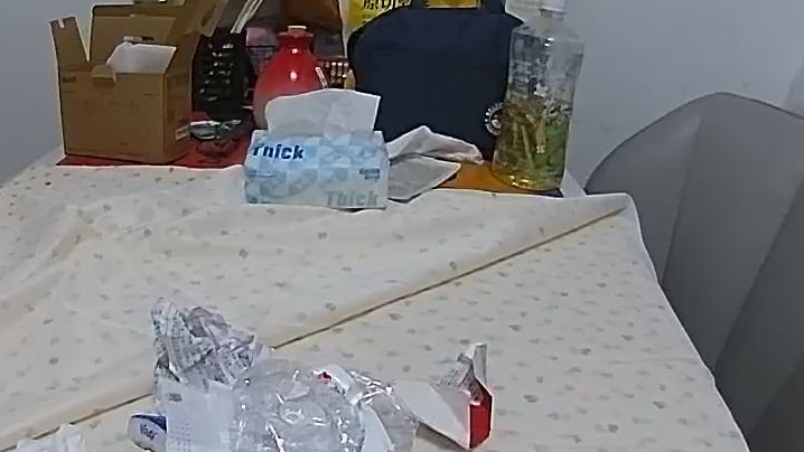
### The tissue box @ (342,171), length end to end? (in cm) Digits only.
13.4

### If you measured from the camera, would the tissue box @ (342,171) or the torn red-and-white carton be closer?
torn red-and-white carton

